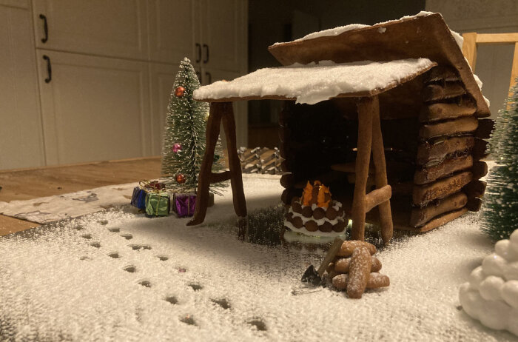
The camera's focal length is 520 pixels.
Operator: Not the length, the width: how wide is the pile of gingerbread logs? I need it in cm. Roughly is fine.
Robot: ~3 cm
